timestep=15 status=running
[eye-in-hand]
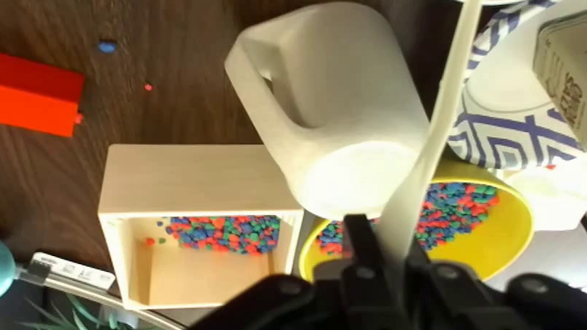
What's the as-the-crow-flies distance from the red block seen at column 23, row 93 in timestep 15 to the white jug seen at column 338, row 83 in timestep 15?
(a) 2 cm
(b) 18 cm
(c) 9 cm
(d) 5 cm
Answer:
(b)
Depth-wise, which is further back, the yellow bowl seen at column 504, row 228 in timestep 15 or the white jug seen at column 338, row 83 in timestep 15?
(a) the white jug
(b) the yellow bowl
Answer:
(b)
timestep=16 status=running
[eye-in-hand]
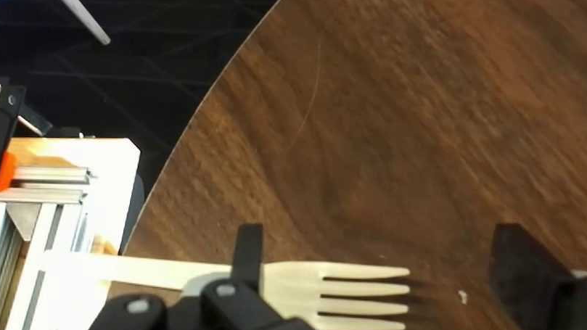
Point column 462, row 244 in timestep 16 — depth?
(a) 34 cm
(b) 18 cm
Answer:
(b)
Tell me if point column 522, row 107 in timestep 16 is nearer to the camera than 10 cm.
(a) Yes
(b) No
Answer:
(b)
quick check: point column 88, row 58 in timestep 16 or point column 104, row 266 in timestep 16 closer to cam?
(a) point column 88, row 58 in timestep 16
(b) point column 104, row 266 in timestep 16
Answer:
(b)
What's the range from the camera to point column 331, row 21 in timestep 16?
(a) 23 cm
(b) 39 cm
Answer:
(a)
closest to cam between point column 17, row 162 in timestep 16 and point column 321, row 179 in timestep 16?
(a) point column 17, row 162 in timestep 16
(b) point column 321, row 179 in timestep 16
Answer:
(b)
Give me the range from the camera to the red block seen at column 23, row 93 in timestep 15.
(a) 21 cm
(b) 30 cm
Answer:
(b)
